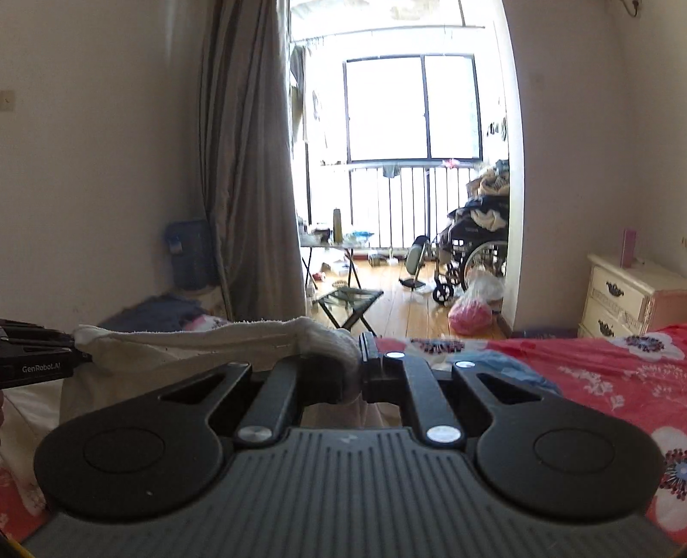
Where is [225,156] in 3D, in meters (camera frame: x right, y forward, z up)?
(-0.659, 1.575, 0.621)

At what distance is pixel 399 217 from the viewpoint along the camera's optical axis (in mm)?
3201

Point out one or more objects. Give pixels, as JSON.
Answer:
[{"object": "cream garment", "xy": [193, 348]}]

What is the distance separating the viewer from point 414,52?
2755 mm

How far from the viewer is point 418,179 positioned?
3.063 m

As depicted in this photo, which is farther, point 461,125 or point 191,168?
point 461,125

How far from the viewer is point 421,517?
3.8 centimetres

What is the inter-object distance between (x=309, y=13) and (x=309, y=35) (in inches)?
10.07

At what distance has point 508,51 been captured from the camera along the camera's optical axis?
1.182 meters

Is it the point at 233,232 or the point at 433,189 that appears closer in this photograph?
the point at 233,232

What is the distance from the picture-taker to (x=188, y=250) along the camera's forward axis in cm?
157.1

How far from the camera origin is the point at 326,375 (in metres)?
0.091

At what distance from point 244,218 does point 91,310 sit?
37.14 inches

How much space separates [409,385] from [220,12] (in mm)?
2459

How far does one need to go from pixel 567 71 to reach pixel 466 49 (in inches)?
79.12

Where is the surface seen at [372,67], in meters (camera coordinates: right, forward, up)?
(0.263, 2.920, 2.169)

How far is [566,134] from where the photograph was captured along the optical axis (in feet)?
3.742

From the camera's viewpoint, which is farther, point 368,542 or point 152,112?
point 152,112
